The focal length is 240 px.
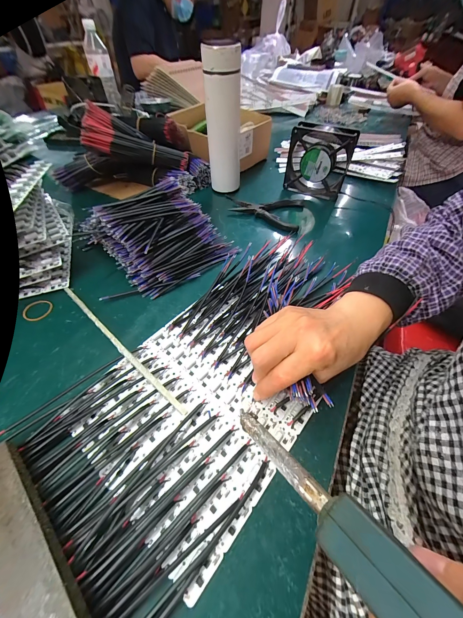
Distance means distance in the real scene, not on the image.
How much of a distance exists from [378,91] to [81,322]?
1.50 m

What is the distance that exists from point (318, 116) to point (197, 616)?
3.960 feet

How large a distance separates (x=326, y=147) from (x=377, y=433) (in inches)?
19.66

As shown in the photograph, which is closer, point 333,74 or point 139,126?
point 139,126

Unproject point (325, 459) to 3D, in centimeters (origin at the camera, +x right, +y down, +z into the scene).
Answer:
(8.6, 13.8, 22.4)

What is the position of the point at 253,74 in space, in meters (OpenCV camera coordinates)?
(0.103, -1.080, 1.120)

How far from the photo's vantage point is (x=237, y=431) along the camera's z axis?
0.24 metres

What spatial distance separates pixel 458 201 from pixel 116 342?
1.393ft

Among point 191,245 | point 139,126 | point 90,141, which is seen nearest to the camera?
point 191,245

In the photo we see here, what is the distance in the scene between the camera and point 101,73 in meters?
0.75

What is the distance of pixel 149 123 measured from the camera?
506 millimetres

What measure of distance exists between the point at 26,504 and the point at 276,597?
194mm

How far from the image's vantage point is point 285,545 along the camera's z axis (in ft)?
0.62

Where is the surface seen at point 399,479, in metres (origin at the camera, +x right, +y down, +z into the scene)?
(0.171, 0.174, 0.249)

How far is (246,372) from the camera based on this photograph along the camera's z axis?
0.28 meters

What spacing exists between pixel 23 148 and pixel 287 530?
913mm

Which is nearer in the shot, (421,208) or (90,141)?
(90,141)

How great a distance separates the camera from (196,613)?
0.17 meters

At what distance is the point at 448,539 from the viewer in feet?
0.61

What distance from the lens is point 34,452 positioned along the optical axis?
0.722 ft

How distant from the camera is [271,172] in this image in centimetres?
60.3

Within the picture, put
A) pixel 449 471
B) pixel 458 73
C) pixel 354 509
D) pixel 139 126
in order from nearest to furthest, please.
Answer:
pixel 354 509
pixel 449 471
pixel 139 126
pixel 458 73

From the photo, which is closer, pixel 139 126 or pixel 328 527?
pixel 328 527
